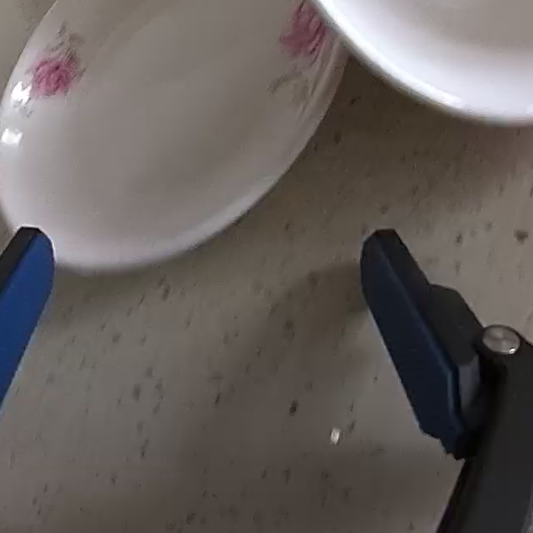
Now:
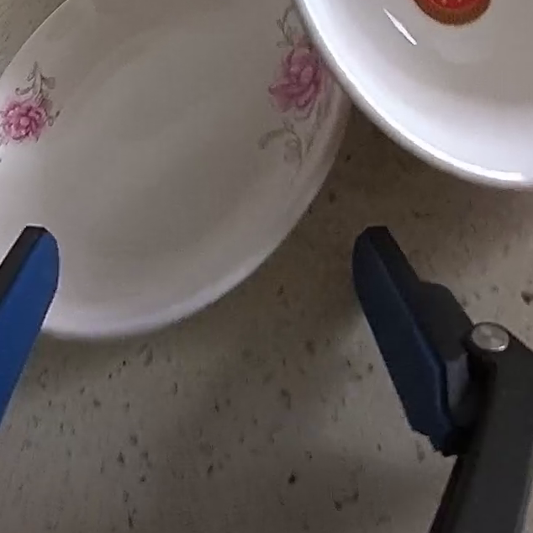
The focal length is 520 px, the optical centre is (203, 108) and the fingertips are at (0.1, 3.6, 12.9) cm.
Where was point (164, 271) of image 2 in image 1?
[179, 205]
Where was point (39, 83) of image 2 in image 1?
[68, 41]
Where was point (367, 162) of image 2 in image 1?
[371, 107]
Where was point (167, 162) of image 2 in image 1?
[185, 109]
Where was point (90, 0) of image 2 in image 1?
out of view
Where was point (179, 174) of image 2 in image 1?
[196, 119]
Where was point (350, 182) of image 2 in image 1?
[353, 124]
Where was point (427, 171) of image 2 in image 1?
[425, 113]
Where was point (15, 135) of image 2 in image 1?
[44, 91]
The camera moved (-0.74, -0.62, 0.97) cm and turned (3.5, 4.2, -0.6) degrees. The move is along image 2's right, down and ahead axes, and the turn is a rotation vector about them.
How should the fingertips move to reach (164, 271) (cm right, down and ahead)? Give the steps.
In image 1: (179, 205)
Lens distortion: too large to triangulate
Estimated depth ~ 14.1 cm
Right of the camera ~ -1.1 cm
Down from the camera ~ 4.6 cm
From the fingertips = (right, down, depth) - fingertips = (-1.1, 4.6, 14.1) - (0.1, 3.6, 12.9) = (-1.2, 1.0, 1.2) cm
Would closing now pinch that exact spot? maybe
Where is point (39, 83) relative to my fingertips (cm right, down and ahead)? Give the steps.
In image 1: (68, 41)
Lens distortion: too large to triangulate
Estimated depth ~ 21.7 cm
Right of the camera ~ -7.1 cm
Down from the camera ~ -1.1 cm
From the fingertips = (right, down, depth) - fingertips = (-7.1, -1.1, 21.7) - (0.1, 3.6, 12.9) = (-7.2, -4.7, 8.8) cm
Would closing now pinch that exact spot? no
